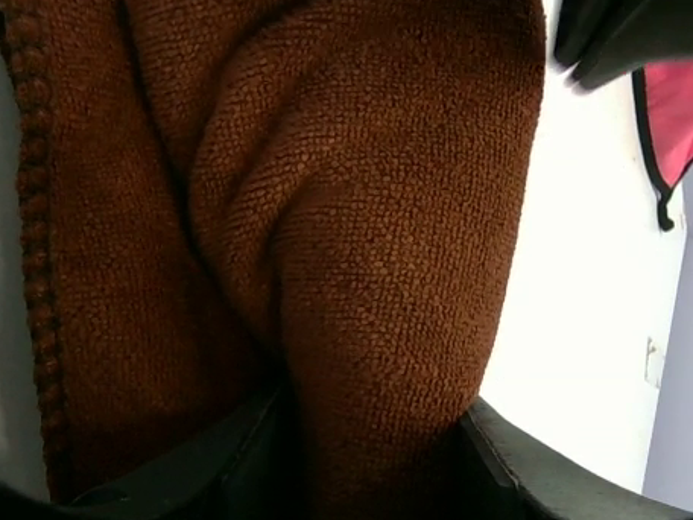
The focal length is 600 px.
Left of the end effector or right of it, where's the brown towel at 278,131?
left

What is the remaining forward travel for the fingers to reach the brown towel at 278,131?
roughly 12 millimetres

